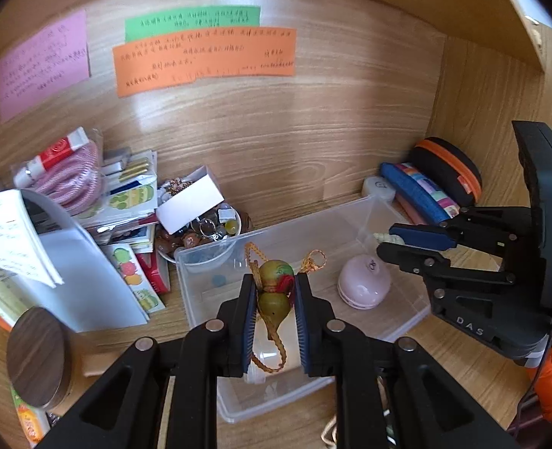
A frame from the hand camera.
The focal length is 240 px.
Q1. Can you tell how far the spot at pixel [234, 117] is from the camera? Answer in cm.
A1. 26.1 centimeters.

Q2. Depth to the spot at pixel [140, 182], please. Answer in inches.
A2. 7.7 inches.

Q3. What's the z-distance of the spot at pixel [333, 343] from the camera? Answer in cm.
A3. 7.3 centimeters.

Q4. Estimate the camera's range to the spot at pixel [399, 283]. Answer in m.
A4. 0.279 meters.

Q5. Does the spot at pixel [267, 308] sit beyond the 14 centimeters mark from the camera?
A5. No.

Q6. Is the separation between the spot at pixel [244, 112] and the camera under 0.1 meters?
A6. No.

